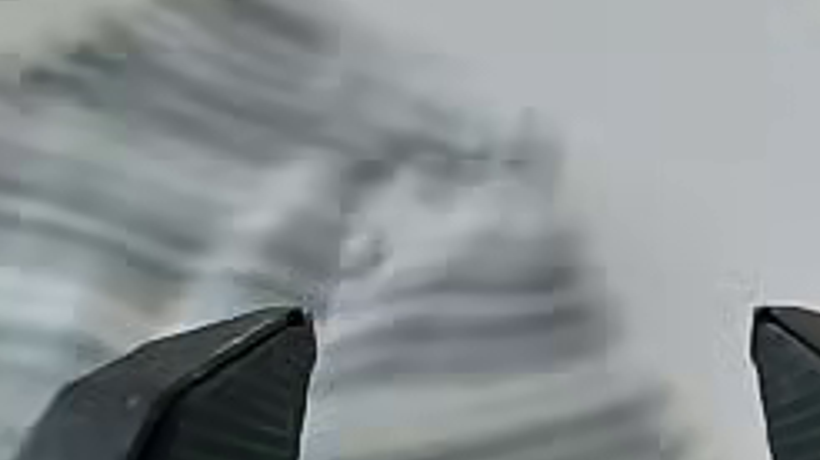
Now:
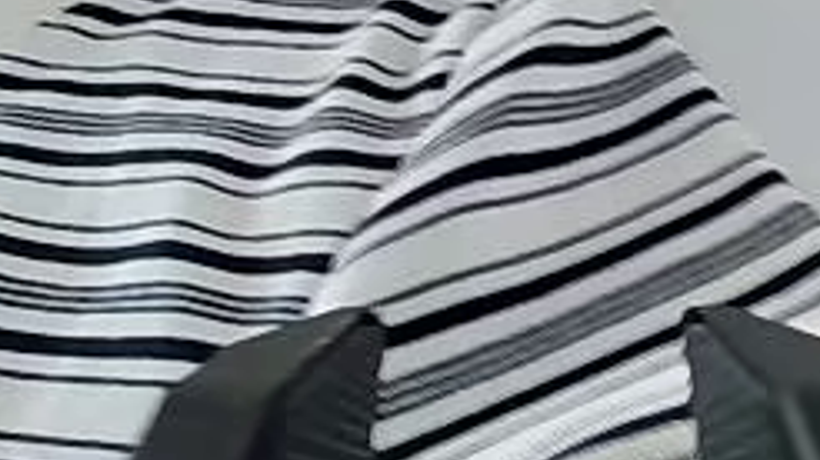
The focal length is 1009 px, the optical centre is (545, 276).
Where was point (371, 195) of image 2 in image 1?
hidden
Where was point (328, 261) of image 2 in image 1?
hidden
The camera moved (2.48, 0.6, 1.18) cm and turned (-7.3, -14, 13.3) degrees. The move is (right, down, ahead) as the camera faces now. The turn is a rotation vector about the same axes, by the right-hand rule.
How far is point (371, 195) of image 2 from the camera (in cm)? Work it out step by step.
Match in image 1: hidden, so can't triangulate
Estimated depth ~ 14.5 cm
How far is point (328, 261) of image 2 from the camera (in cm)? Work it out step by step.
Match in image 1: hidden, so can't triangulate
Estimated depth ~ 14.1 cm
